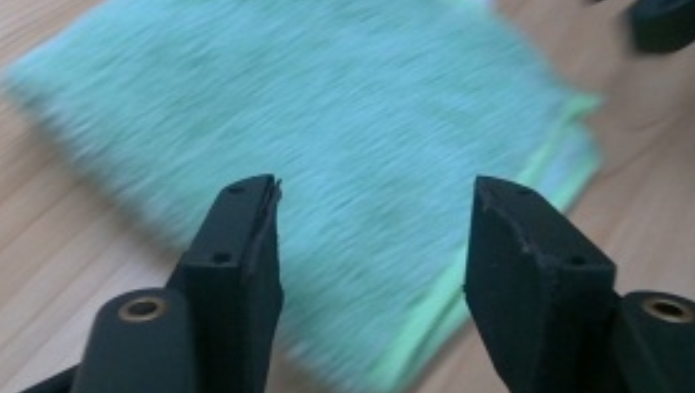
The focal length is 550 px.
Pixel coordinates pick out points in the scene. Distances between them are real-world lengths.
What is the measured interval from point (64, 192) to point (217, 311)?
94 mm

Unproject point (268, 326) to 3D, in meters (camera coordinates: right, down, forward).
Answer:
(-0.013, 0.021, 0.089)

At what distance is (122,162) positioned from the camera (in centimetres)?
13.5

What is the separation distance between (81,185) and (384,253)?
8.5 centimetres

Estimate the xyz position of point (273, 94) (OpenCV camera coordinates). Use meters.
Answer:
(-0.020, -0.027, 0.150)

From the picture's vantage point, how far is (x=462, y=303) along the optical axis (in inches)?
5.48

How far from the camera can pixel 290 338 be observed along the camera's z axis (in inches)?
4.96

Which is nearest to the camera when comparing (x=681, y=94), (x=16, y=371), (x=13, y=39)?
(x=16, y=371)

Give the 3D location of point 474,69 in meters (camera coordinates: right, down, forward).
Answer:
(0.039, -0.039, 0.172)

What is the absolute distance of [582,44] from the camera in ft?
0.695

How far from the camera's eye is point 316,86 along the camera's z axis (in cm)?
15.4

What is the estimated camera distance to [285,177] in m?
0.140

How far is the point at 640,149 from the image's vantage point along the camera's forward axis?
0.188m

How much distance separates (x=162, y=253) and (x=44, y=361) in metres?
0.038

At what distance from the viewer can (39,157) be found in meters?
0.152

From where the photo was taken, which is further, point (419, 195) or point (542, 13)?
point (542, 13)

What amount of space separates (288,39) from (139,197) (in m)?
0.061

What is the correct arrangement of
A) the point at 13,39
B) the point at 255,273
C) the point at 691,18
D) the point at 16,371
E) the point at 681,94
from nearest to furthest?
1. the point at 255,273
2. the point at 16,371
3. the point at 691,18
4. the point at 13,39
5. the point at 681,94

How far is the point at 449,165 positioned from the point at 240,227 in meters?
0.081

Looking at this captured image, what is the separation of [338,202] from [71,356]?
7.4 cm

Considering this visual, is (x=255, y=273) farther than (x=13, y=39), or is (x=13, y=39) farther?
(x=13, y=39)

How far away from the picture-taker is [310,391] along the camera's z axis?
0.132 m

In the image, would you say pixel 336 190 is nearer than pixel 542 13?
Yes
